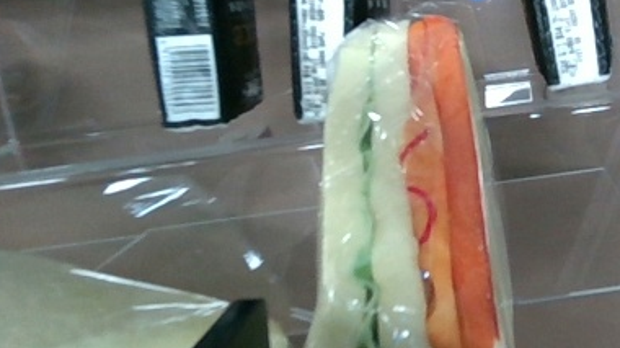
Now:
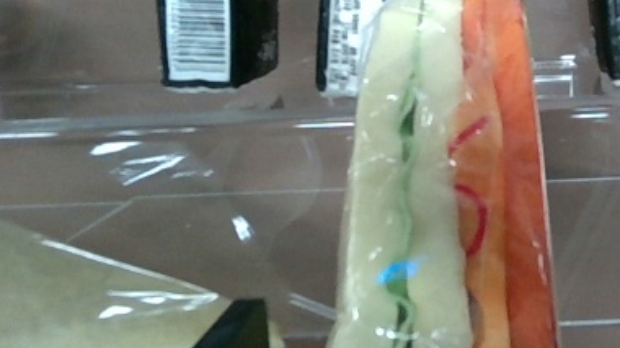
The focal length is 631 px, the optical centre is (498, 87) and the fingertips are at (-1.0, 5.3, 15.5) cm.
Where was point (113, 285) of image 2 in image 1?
[136, 301]
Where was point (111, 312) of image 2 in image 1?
[137, 323]
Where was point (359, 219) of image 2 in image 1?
[330, 222]
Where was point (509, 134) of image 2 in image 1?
[449, 142]
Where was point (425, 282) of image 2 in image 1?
[385, 267]
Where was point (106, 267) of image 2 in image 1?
[128, 287]
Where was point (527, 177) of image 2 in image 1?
[466, 175]
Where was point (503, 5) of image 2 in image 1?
[441, 33]
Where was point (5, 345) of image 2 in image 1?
out of view
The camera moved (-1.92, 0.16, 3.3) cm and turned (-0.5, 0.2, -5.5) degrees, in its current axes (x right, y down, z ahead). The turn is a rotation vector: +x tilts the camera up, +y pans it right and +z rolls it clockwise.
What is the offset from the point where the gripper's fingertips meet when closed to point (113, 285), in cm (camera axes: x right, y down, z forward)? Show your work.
Same point in image 1: (136, 301)
Lens distortion: small
Corrected for the turn = (136, 301) rotated by (0.5, -0.2, 5.5) degrees = (115, 260)
Shift in y = 260 - 285 = -25 px
Pixels from centre = 260 - 87 = 173 px
Depth = (focal length * move down - pixels from centre * move ahead) / shift = (631 * 0.16 - 173 * 3.3) / (-25) = (100.96 - 570.9) / (-25) = -469.94 / (-25) = 18.8 cm
Right of the camera: about -11.6 cm
Down from the camera: about 6.0 cm
Offset = (right, down, depth) - fingertips = (-11.6, 6.0, 18.8) - (-1.0, 5.3, 15.5) = (-10.6, 0.7, 3.3) cm
Would closing now pinch that exact spot? no
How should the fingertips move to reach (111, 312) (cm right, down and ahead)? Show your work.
Same point in image 1: (137, 323)
Lens distortion: small
Corrected for the turn = (137, 323) rotated by (0.5, -0.2, 5.5) degrees = (114, 282)
Shift in y = 282 - 312 = -30 px
Pixels from centre = 282 - 87 = 195 px
Depth = (focal length * move down - pixels from centre * move ahead) / shift = (631 * 0.16 - 195 * 3.3) / (-30) = (100.96 - 643.5) / (-30) = -542.54 / (-30) = 18.1 cm
Right of the camera = (x - centre x) * depth / focal length = (111 - 498) * 18.1 / 631 = -11.1 cm
Down from the camera = (y - centre y) * depth / focal length = (312 - 87) * 18.1 / 631 = 6.5 cm
Offset = (right, down, depth) - fingertips = (-11.1, 6.5, 18.1) - (-1.0, 5.3, 15.5) = (-10.1, 1.2, 2.6) cm
Would closing now pinch that exact spot? no
